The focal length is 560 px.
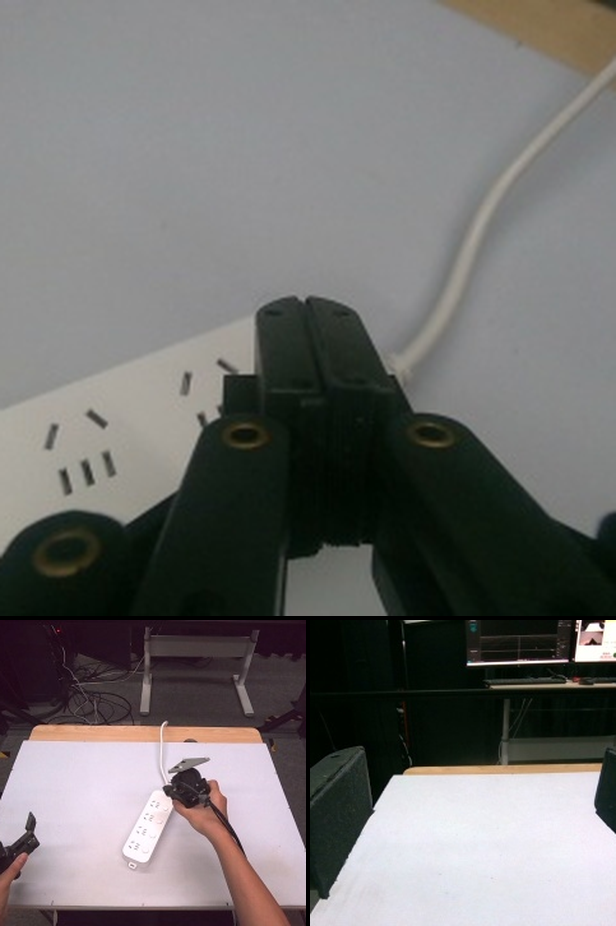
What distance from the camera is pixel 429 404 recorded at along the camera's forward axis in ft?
0.695

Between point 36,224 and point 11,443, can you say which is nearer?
point 11,443

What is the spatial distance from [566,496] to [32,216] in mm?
234

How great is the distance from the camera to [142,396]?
0.169m

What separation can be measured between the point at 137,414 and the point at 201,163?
13.4 centimetres

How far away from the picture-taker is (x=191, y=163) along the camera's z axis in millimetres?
255

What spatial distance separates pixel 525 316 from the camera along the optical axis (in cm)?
23.6

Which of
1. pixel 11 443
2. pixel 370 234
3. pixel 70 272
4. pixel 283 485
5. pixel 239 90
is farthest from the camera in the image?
pixel 239 90

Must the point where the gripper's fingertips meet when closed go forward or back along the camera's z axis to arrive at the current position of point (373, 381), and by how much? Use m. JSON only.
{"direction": "back", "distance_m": 0.033}

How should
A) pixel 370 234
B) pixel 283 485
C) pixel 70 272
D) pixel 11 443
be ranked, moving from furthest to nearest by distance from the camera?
pixel 370 234 → pixel 70 272 → pixel 11 443 → pixel 283 485

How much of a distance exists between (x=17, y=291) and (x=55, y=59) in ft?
0.468

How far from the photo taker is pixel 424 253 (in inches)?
9.66

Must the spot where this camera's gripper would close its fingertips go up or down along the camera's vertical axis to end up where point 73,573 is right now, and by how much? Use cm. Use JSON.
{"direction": "down", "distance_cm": 1.9}

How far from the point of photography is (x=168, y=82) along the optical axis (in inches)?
11.01

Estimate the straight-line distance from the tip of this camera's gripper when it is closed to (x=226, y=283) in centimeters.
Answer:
11.8

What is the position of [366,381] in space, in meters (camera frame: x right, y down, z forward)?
(0.008, 0.010, 0.079)

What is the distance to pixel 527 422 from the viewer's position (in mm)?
213

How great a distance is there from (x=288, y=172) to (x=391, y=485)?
207mm

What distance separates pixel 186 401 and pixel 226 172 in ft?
0.407

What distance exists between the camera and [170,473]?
0.523ft

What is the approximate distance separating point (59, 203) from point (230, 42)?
0.442ft

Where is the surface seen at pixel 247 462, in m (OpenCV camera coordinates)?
(-0.007, 0.018, 0.066)

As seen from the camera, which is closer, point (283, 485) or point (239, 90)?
point (283, 485)

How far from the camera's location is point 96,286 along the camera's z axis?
217 millimetres

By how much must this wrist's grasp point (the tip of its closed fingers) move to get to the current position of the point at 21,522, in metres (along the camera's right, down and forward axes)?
(-0.075, 0.054, 0.034)

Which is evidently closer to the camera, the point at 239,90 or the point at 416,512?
the point at 416,512

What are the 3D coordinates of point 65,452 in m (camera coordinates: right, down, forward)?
(-0.072, 0.043, 0.158)
